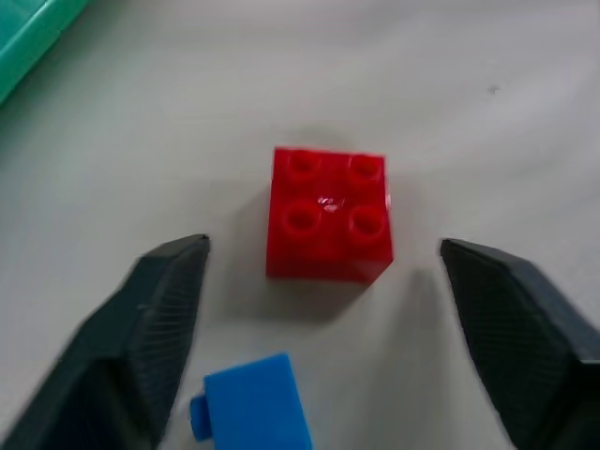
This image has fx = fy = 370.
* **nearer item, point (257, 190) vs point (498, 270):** point (498, 270)
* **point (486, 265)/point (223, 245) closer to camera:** point (486, 265)
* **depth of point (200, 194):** 12.5 centimeters
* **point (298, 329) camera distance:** 10.9 centimeters
